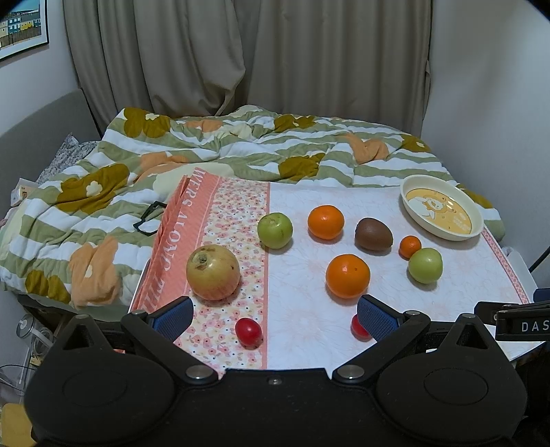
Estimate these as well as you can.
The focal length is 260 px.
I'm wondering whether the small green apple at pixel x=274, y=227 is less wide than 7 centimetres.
yes
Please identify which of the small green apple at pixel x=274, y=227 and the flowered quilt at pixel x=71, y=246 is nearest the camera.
the small green apple
